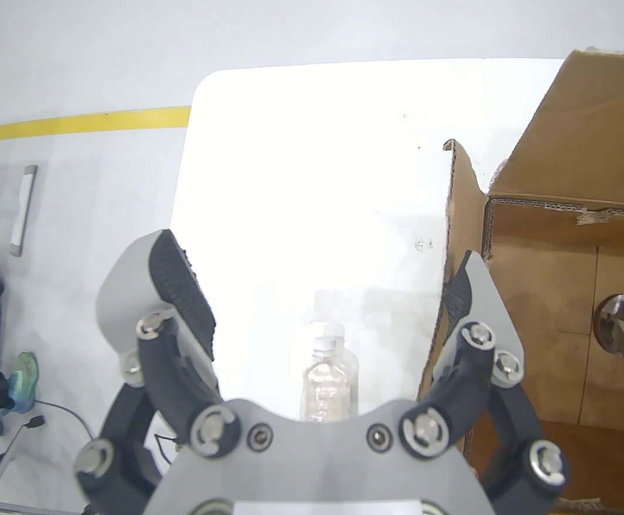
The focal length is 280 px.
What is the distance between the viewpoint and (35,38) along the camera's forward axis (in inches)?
60.38

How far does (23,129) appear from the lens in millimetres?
1470

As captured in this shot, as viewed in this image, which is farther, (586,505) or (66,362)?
(66,362)

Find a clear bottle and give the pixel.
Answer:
(327,381)

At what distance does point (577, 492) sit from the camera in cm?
20.5

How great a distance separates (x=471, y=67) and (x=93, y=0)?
2.19m

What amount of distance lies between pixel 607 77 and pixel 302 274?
0.36 meters

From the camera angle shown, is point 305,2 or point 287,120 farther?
point 305,2

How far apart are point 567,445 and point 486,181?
0.32m

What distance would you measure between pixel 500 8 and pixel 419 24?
0.31 meters

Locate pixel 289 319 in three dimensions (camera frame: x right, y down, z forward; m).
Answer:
(-0.033, 0.089, 0.417)

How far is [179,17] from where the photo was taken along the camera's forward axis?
127.8cm

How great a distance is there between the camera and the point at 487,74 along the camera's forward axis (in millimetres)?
364

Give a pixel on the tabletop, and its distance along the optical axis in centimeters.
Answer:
(311, 162), 42.4 centimeters

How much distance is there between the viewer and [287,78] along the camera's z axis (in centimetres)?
44.2

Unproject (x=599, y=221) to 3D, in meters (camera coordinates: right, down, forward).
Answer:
(0.245, -0.030, 0.215)

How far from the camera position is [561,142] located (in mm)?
155

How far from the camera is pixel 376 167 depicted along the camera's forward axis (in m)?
0.40
